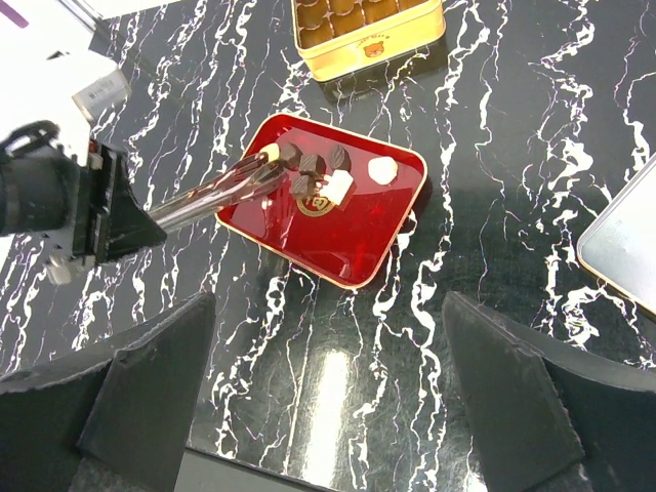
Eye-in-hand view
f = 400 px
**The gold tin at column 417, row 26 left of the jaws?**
Nope

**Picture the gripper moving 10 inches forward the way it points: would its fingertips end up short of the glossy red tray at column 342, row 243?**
Nope

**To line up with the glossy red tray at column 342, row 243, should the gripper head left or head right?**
Right

